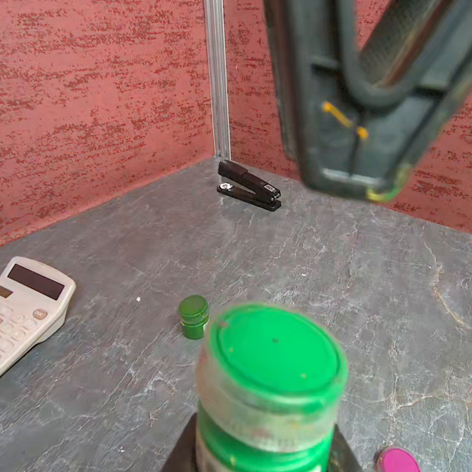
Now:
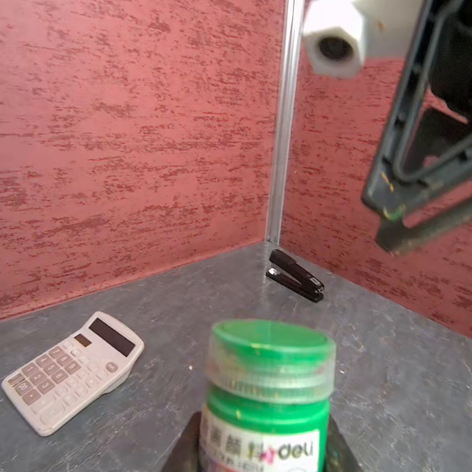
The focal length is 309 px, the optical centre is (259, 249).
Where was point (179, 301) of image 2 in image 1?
[120, 232]
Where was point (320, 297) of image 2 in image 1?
[278, 204]
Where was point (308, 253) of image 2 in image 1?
[263, 162]
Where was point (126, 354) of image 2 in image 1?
[55, 297]
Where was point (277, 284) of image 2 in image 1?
[231, 198]
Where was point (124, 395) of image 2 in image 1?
[62, 341]
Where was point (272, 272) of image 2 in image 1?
[224, 186]
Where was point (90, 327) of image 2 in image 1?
[8, 275]
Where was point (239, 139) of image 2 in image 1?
[160, 29]
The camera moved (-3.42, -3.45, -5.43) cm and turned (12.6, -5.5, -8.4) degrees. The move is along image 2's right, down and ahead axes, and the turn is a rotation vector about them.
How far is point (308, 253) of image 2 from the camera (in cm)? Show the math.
Same point in image 1: (263, 162)
Lens distortion: small, but non-square pixels can throw off triangulation
Estimated depth ≈ 92.2 cm
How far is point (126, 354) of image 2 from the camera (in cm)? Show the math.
Same point in image 1: (55, 297)
Lens distortion: small, but non-square pixels can throw off triangulation
Estimated depth ≈ 42.9 cm
